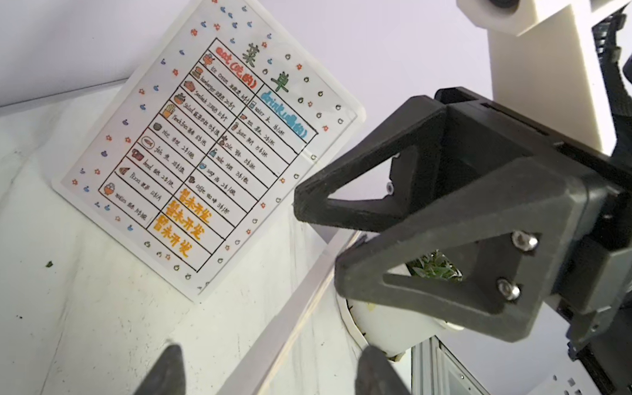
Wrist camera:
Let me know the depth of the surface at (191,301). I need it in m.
0.506 m.

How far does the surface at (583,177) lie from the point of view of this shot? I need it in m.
The depth is 0.137 m.

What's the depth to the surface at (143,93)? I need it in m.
0.417 m, roughly.

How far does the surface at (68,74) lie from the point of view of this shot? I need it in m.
About 0.527 m from the camera.

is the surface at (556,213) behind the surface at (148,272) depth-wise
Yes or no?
no

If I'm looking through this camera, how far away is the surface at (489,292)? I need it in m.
That's 0.162 m.

